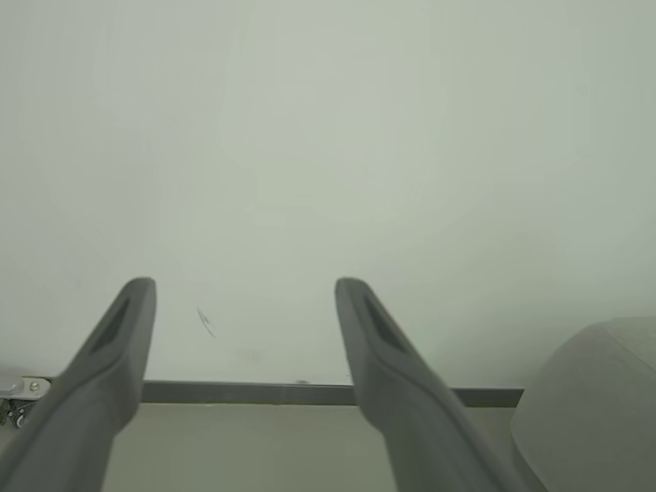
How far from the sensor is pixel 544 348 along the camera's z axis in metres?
0.940

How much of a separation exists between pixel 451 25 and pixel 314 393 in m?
0.650

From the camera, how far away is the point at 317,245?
734mm

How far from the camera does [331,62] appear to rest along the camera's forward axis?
0.620m

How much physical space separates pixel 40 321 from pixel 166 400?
0.850 ft

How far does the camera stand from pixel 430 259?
31.22 inches

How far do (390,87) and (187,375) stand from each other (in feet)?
1.888

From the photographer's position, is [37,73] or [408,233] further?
[408,233]

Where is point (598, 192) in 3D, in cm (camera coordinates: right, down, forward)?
(43.8, -8.9, 80.5)

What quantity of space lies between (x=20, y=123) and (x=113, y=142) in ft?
0.413

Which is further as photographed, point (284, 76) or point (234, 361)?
point (234, 361)

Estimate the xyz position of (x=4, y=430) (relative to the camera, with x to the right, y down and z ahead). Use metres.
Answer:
(-0.505, 0.294, 0.646)

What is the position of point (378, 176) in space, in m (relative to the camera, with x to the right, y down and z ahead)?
(0.074, -0.106, 0.707)

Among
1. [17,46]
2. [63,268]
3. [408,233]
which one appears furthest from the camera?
[408,233]

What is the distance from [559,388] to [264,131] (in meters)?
0.533

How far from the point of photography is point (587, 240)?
0.848 metres

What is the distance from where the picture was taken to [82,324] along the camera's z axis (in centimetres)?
69.1

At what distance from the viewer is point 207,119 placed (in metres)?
0.611

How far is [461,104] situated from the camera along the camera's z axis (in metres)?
0.688

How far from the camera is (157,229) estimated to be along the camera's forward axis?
65.9 centimetres

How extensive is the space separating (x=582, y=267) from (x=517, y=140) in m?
0.290

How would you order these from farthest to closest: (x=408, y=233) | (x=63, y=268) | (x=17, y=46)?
(x=408, y=233), (x=63, y=268), (x=17, y=46)

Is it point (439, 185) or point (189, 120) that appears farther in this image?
point (439, 185)
